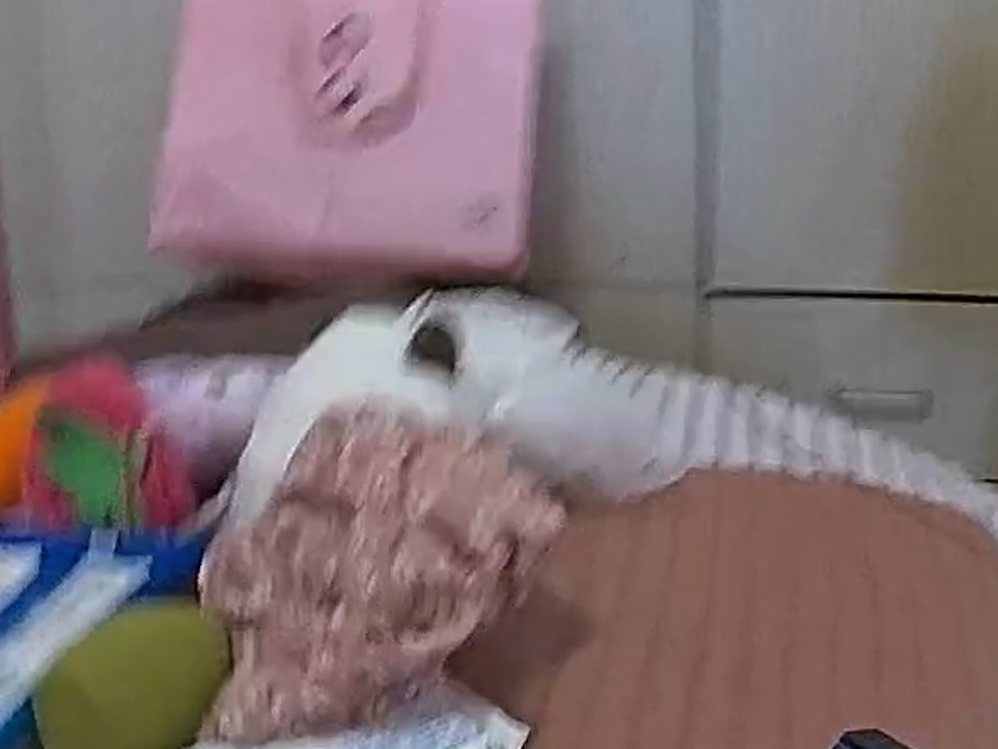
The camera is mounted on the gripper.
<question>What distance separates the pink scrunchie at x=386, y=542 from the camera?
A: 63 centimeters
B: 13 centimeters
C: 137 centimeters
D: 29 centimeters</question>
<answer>D</answer>
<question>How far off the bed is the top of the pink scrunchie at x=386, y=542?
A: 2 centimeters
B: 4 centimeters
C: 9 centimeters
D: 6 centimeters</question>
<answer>D</answer>
